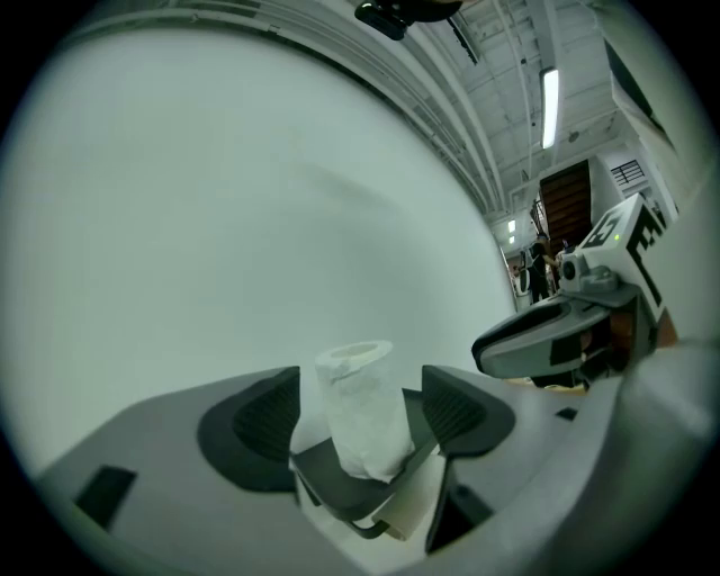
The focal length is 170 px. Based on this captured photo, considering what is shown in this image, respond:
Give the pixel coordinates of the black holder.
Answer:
(336, 494)

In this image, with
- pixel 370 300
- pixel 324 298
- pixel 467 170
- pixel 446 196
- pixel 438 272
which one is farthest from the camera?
pixel 467 170

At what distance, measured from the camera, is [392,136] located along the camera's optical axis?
23.55 inches

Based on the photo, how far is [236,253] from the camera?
0.141 metres

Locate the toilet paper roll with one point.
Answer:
(362, 410)

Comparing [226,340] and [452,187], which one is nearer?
[226,340]

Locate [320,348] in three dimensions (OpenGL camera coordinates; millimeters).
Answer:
(-44, -66, -172)

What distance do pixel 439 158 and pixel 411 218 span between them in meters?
1.471

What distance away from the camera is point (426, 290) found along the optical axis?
0.367 metres

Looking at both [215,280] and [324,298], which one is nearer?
[215,280]

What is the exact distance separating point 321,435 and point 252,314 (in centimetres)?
14.2

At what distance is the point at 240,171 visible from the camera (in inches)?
6.13

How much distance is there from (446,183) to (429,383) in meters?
1.332

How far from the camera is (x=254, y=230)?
0.516ft

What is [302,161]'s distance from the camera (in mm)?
226

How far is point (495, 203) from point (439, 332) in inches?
134.49

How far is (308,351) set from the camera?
16.4cm

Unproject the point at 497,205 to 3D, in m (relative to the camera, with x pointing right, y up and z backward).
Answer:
(2.562, 1.537, -2.510)

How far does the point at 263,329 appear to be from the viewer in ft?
0.465
